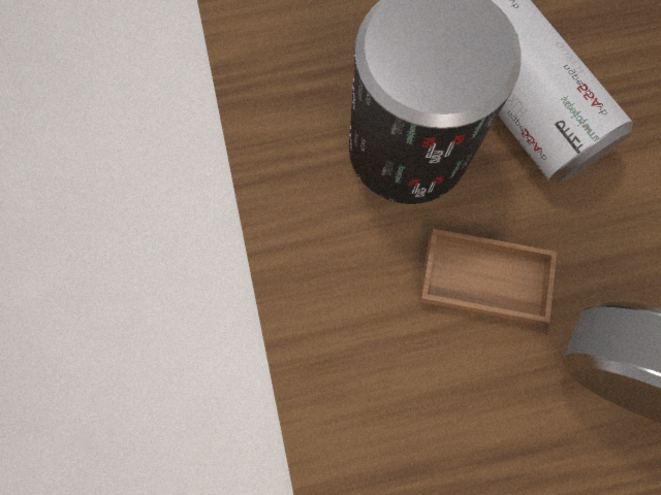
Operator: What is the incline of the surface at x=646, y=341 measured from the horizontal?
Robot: 39 degrees
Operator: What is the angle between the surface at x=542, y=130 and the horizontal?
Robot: 59 degrees
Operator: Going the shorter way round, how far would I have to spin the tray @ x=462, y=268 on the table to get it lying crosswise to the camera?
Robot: 11 degrees
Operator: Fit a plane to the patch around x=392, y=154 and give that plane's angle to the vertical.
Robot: 0 degrees
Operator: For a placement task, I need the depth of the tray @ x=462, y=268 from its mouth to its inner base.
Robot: 1 cm
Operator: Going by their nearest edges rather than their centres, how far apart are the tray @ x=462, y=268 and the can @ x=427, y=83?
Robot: 2 cm
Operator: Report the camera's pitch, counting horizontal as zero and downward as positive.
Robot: 75 degrees
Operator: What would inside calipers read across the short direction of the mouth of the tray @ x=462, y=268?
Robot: 4 cm
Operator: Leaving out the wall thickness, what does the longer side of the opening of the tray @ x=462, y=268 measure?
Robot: 7 cm
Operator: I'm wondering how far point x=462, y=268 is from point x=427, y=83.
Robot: 13 cm
